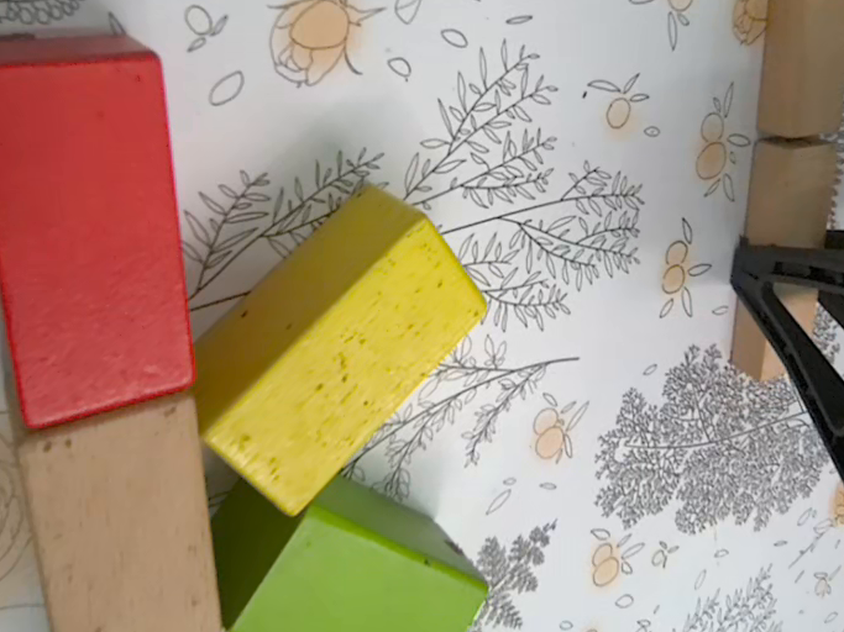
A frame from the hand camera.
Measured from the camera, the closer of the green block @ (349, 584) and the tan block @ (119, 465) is the tan block.
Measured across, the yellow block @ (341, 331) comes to 3.9 cm.
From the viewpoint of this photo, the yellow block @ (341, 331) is 16.7 cm away.
